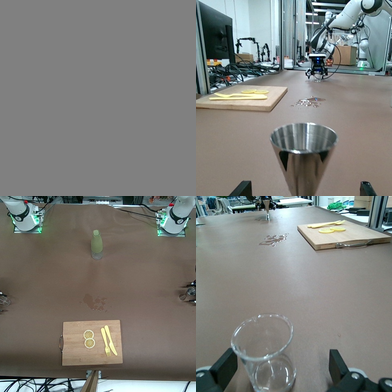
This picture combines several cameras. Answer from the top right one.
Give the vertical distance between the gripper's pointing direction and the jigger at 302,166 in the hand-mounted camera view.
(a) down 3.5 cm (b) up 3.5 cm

(b)

